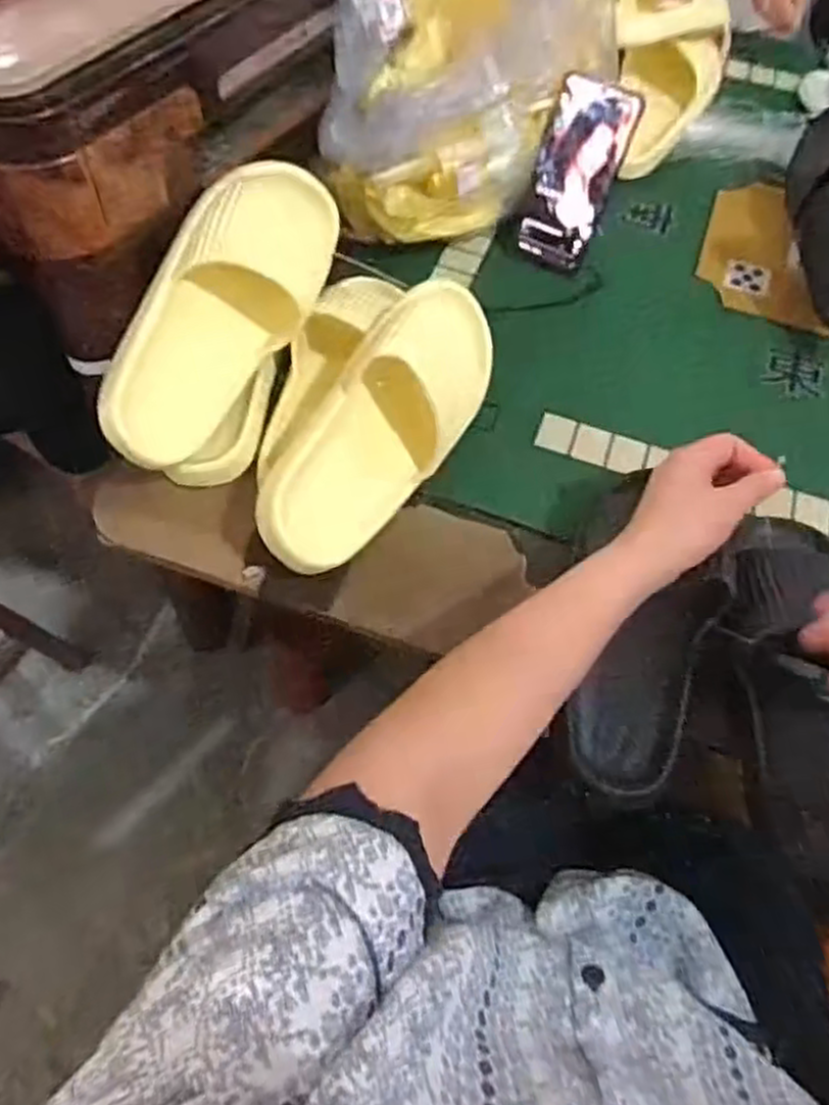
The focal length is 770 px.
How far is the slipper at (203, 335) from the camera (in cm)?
59.8
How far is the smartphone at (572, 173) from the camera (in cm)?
71.2
